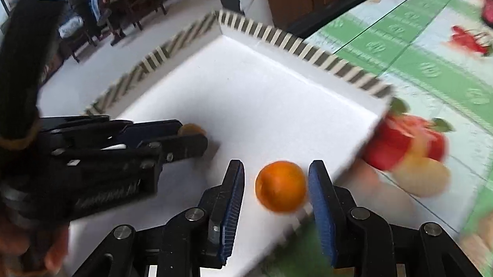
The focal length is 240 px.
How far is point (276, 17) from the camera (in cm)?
168.8
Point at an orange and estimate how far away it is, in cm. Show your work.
Pixel: (281, 186)
Edge pixels: (281, 160), (281, 214)
Size in the image = 214 - 160 = 54 px
Real size ≈ 3.4 cm
Depth = focal length * real size / size in the image = 240 * 3.4 / 54 = 15.1 cm
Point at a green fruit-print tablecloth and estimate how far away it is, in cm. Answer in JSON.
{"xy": [479, 103], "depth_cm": 17.1}
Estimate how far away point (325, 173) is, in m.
0.106
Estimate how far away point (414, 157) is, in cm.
16.1
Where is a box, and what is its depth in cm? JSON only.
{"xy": [298, 51], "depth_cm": 21.8}
